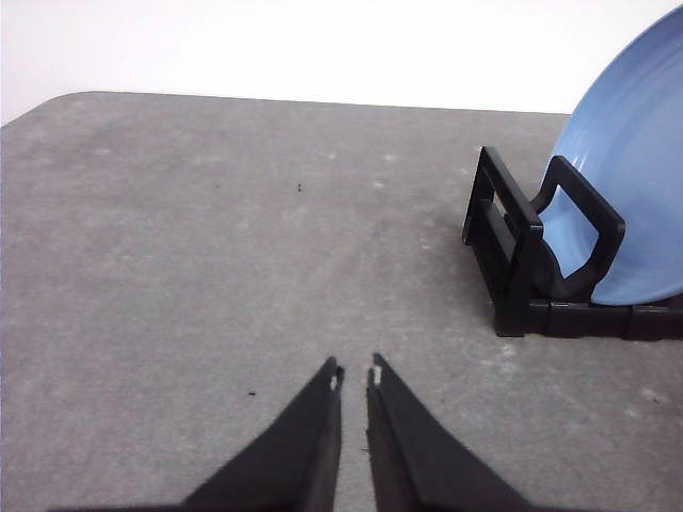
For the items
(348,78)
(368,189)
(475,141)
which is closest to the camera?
(368,189)

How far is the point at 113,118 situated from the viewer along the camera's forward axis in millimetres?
601

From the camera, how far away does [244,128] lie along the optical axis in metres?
0.599

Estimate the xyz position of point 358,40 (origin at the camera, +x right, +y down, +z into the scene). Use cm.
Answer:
(0.3, -29.2, 65.8)

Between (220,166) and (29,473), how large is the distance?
0.342 metres

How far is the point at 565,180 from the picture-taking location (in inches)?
13.35

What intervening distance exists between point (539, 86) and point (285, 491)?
28.89 inches

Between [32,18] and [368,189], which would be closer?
[368,189]

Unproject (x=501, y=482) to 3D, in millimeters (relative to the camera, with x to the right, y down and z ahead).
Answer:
(22, 34, 74)

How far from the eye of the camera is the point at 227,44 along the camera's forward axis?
26.07 inches

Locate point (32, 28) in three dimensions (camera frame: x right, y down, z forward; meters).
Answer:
(-0.434, -0.306, 0.649)

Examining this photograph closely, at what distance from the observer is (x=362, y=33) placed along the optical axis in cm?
65.4

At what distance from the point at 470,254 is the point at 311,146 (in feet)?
0.851

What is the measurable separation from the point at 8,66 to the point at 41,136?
0.229m

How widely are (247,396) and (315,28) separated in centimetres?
54.7

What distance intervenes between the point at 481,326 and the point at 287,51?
1.683ft

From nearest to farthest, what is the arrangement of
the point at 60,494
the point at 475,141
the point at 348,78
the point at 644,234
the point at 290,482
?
the point at 290,482
the point at 60,494
the point at 644,234
the point at 475,141
the point at 348,78

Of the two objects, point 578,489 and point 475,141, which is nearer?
point 578,489

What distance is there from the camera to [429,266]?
14.43 inches

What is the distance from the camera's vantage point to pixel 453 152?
1.864 feet

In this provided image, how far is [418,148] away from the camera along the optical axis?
57.3 cm

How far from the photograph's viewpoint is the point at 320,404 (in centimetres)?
9.8
